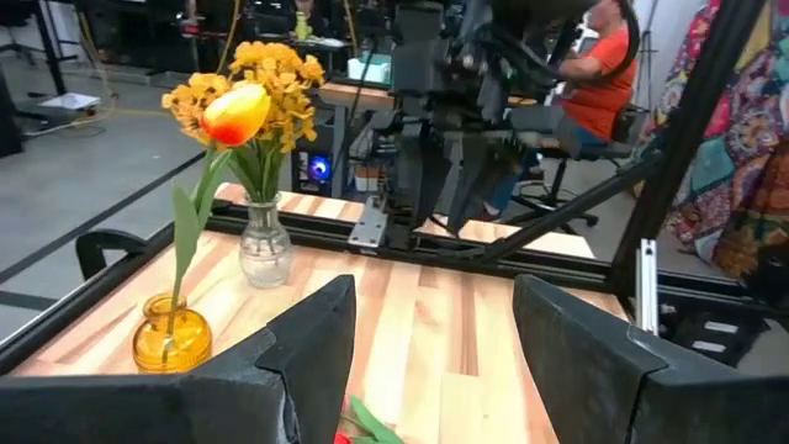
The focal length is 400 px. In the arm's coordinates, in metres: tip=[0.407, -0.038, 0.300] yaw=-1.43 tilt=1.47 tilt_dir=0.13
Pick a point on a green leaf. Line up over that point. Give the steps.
Green leaf: pixel (212, 180)
Spot straight below the gripper: below the image
Error right in the image ≈ -0.146 m
Error up in the image ≈ 0.194 m
Image right, in the arm's axes = (cos(yaw), sin(yaw)) = (cos(-1.43), sin(-1.43)) = (0.140, -0.990)
Image up, in the arm's axes = (-sin(yaw), cos(yaw)) = (0.990, 0.140)
Move = error right * image right + error up * image up = -0.146 * (0.140, -0.990) + 0.194 * (0.990, 0.140) = (0.172, 0.172) m
New position = tip + move = (0.407, -0.038) + (0.172, 0.172) = (0.579, 0.134) m
Length of the move = sqrt(0.172^2 + 0.172^2) = 0.243 m
Lined up already (within 0.02 m)? 0.243 >= 0.02, so no
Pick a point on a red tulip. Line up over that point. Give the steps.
Red tulip: pixel (234, 116)
Spot straight below the gripper: below the image
Error right in the image ≈ -0.120 m
Error up in the image ≈ 0.176 m
Image right, in the arm's axes = (cos(yaw), sin(yaw)) = (cos(-1.43), sin(-1.43)) = (0.140, -0.990)
Image up, in the arm's axes = (-sin(yaw), cos(yaw)) = (0.990, 0.140)
Move = error right * image right + error up * image up = -0.120 * (0.140, -0.990) + 0.176 * (0.990, 0.140) = (0.157, 0.143) m
New position = tip + move = (0.407, -0.038) + (0.157, 0.143) = (0.564, 0.105) m
Length of the move = sqrt(0.157^2 + 0.143^2) = 0.212 m
Lined up already (within 0.02 m)? 0.212 >= 0.02, so no
